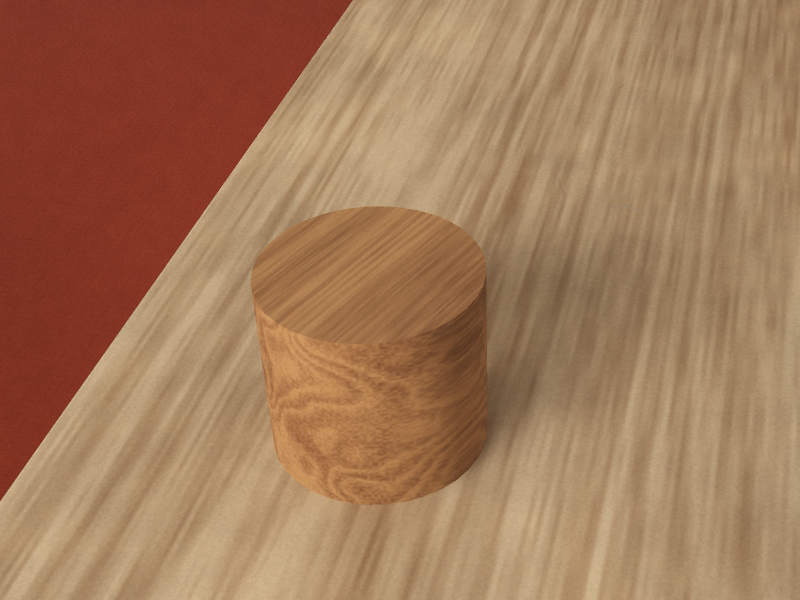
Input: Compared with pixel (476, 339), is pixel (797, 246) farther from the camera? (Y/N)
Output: Y.
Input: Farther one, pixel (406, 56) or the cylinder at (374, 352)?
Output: Pixel (406, 56).
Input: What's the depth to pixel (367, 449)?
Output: 274 mm.
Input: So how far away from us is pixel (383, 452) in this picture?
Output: 274 mm.
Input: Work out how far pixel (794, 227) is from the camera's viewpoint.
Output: 362 mm.
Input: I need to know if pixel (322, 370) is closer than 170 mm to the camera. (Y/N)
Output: N.
